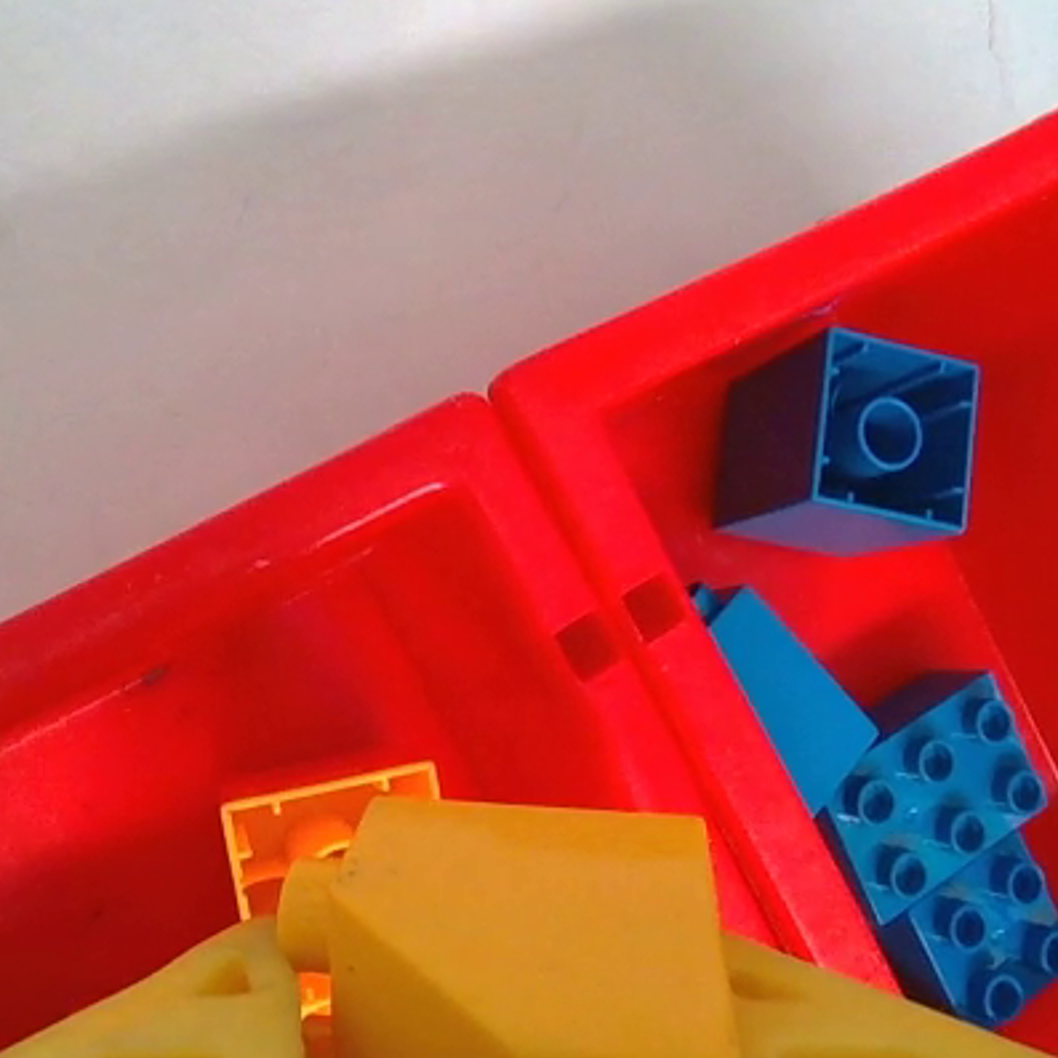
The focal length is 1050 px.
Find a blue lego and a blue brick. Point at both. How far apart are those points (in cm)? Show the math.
Blue lego: at (846, 457), depth ≈ 18.8 cm
Blue brick: at (947, 779), depth ≈ 20.5 cm
Offset across the image ≈ 6.6 cm
Depth offset = 20.5 - 18.8 = 1.7 cm
Distance = sqrt(offset across the image^2 + depth offset^2) = sqrt(6.6^2 + 1.7^2) = 6.8 cm
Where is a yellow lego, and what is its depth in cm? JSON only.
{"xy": [536, 1056], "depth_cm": 6.3}
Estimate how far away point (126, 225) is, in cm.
19.4
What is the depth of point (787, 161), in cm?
23.6
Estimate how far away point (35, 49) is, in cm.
19.1
